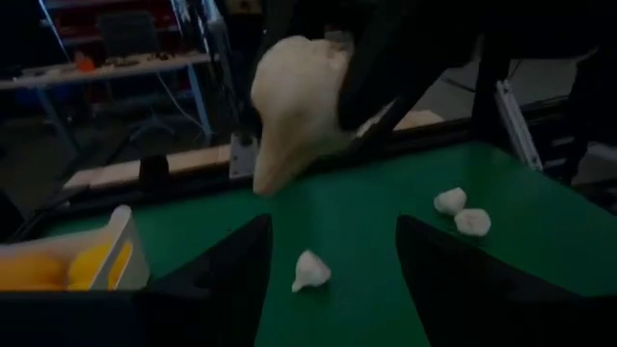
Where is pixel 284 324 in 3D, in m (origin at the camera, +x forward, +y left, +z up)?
(0.285, 0.024, -0.135)

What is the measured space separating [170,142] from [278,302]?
2.786 meters

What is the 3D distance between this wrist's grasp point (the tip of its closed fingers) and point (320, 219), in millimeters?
300

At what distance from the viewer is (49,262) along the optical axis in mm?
323

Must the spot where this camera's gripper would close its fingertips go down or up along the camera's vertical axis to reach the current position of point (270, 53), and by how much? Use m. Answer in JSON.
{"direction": "up", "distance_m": 0.061}

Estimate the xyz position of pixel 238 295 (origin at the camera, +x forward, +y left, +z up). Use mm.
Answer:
(69, 16, -27)

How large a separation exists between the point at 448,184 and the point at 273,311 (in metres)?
0.298

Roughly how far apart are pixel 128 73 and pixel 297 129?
257.4cm

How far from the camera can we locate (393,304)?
290 millimetres

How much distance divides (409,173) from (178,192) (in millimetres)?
359

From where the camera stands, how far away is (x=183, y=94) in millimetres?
2868

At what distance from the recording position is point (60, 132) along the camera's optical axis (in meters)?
2.649

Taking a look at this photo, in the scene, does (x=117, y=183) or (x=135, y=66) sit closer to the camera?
(x=117, y=183)

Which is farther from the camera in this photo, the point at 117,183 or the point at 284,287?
the point at 117,183

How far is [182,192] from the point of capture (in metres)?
0.488

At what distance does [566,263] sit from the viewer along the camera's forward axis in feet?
1.006

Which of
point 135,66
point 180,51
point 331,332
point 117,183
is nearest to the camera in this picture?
point 331,332

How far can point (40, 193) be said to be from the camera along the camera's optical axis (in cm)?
223.9

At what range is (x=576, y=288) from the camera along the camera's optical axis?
0.925ft

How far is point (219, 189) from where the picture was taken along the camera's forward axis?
49.2 cm

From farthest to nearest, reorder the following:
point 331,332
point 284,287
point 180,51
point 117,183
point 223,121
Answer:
point 223,121
point 180,51
point 117,183
point 284,287
point 331,332

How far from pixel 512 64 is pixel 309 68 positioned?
525mm

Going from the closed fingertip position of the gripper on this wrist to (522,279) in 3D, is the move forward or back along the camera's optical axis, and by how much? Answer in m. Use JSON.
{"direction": "back", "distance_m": 0.046}

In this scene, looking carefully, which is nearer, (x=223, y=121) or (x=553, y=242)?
(x=553, y=242)

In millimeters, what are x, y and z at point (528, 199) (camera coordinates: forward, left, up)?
(396, -279, -29)

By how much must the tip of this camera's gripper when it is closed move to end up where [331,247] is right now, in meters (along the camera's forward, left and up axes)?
(0.252, -0.014, -0.063)

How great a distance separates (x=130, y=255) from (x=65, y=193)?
0.973ft
